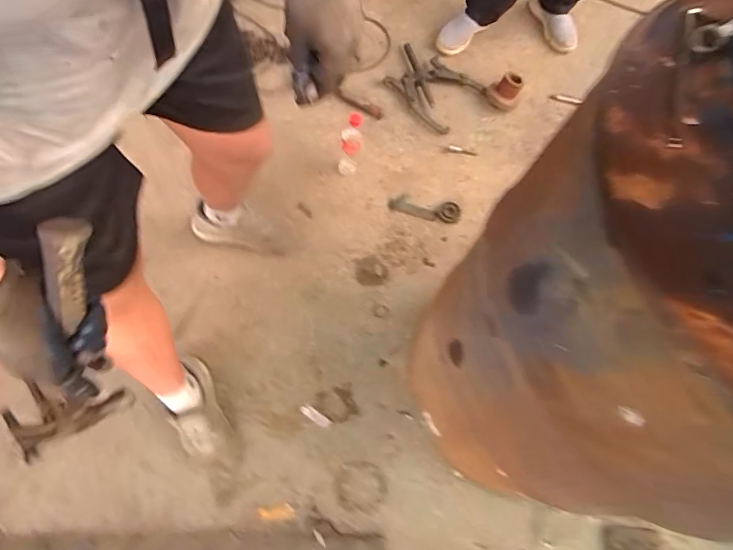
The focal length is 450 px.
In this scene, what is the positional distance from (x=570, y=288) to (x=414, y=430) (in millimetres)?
808

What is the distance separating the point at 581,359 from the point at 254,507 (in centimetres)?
89.9

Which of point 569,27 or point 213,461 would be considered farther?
point 569,27

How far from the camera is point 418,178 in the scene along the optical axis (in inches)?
57.30

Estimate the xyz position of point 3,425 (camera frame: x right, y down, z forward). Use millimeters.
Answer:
(-923, 381, 1090)

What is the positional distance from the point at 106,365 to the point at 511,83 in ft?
4.777

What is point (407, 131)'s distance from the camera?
150.9 cm

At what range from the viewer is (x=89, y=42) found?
0.390m

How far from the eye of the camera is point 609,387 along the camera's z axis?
441mm

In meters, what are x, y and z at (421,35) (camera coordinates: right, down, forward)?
(0.199, -0.880, 1.658)

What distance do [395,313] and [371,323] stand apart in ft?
0.235

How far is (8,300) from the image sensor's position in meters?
0.390

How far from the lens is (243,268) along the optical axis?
1256mm

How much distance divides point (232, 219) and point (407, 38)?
1011 millimetres

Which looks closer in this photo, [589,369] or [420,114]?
[589,369]

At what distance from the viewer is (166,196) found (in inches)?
50.43

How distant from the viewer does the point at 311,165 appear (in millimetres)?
1429

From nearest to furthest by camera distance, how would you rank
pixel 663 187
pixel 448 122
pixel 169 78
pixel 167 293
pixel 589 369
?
1. pixel 663 187
2. pixel 589 369
3. pixel 169 78
4. pixel 167 293
5. pixel 448 122

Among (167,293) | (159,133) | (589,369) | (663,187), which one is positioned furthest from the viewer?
(159,133)

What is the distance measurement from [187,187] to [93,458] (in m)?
0.770

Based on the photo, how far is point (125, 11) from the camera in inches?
15.79

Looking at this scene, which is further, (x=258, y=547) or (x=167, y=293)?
(x=167, y=293)

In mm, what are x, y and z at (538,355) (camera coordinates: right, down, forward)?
(204, 96, 542)
